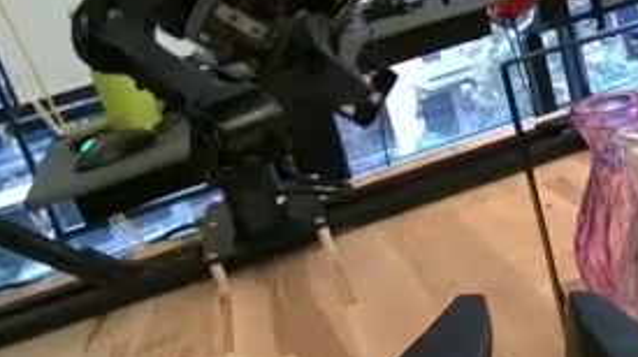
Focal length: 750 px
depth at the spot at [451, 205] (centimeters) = 74.2
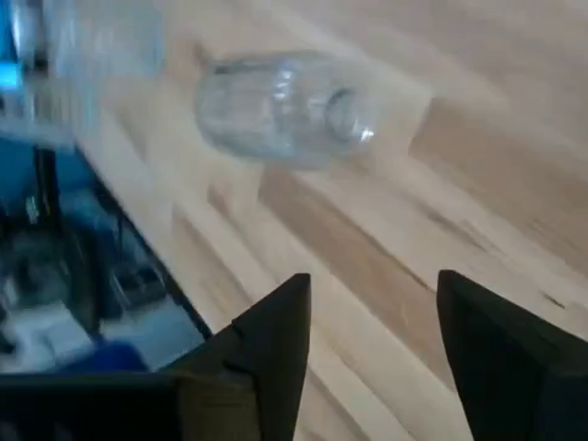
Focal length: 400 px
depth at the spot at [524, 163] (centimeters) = 15.9
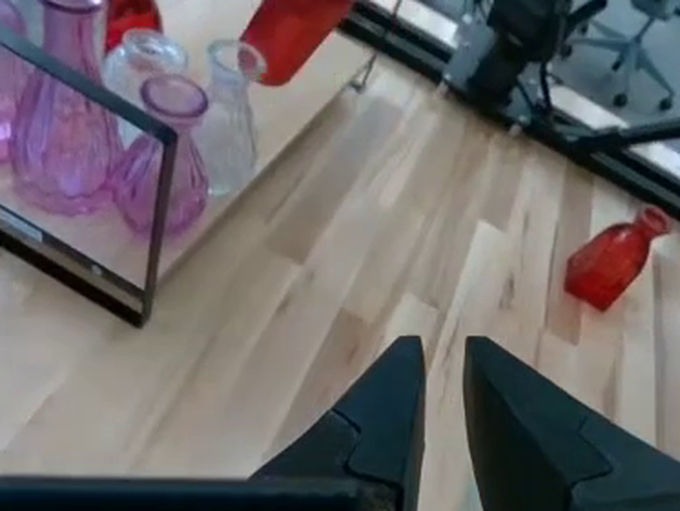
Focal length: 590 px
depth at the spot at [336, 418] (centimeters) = 7.2
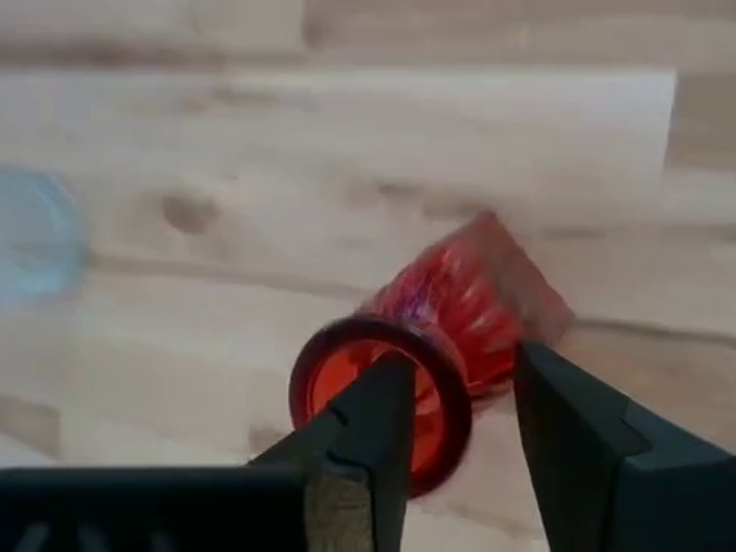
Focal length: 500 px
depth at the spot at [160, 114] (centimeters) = 24.5
